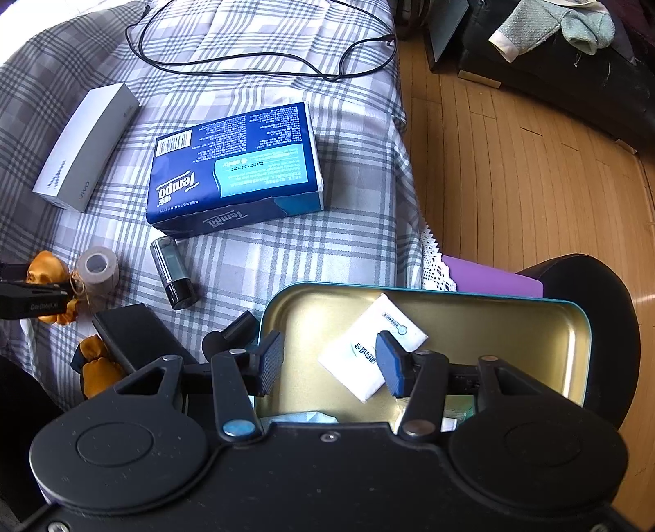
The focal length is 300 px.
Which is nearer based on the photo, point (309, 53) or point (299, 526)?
point (299, 526)

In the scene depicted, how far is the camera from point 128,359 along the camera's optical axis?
0.197m

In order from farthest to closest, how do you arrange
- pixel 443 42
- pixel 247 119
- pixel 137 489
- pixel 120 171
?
pixel 443 42
pixel 120 171
pixel 247 119
pixel 137 489

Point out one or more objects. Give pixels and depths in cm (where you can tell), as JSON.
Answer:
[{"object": "pouch", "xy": [45, 266]}, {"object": "black box", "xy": [131, 336], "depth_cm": 21.9}, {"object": "black cable", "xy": [254, 68]}, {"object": "white tissue packet", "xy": [369, 348]}, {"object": "blue Tempo tissue pack", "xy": [233, 168], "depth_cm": 23.5}, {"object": "dark bottle", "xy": [172, 274], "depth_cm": 25.1}]

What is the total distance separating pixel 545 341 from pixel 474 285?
0.310 feet

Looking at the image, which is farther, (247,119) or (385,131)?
(385,131)

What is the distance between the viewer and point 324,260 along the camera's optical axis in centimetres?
27.6

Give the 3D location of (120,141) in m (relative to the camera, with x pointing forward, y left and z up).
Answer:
(0.323, 0.289, 0.174)

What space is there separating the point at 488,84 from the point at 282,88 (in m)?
0.867

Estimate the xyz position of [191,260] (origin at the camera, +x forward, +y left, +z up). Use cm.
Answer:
(27.9, 13.6, 0.7)

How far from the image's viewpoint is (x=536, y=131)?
2.501 feet

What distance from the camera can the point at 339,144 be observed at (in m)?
0.304

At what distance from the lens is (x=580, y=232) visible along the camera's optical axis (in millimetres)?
685

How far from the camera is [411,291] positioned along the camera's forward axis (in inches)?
8.99

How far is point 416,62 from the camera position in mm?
831

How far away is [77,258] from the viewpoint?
0.285 meters

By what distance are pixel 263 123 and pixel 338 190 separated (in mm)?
97

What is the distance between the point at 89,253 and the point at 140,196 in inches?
3.57
